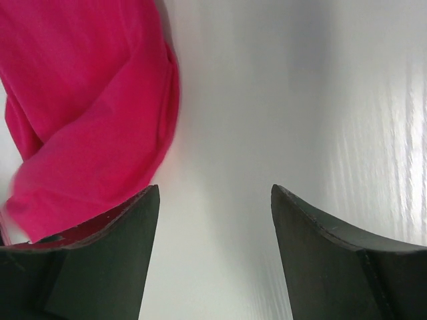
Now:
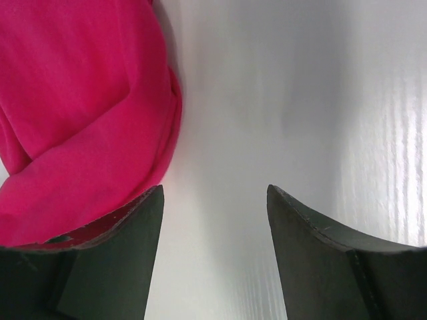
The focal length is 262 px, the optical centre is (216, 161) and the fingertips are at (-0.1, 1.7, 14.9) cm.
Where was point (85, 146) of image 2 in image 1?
[89, 127]
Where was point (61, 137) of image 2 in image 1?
[68, 118]
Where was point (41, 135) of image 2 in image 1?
[50, 117]
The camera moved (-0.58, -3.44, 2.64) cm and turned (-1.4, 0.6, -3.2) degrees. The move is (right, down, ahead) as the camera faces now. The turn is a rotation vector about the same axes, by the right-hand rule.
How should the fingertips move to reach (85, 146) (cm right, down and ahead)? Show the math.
Same point in image 1: (89, 127)
Lens distortion: small
Without the rotation = (89, 127) rotated by (1.4, -0.6, 3.2) degrees = (87, 113)
Parallax in y = 113 − 146 = -33 px
Pixels from centre = 113 − 161 = -48 px
Depth = (focal length × move down − pixels from centre × move ahead) / parallax = (262 × (-3.44) − (-48) × 2.64) / (-33) = (-901.28 − (-126.72)) / (-33) = -774.56 / (-33) = 23.5 cm
Right of the camera ≈ -11.9 cm
Down from the camera ≈ -1.4 cm
Offset = (right, down, depth) − fingertips = (-11.9, -1.4, 23.5) − (-0.1, 1.7, 14.9) = (-11.8, -3.1, 8.6) cm
Between the fingers? no
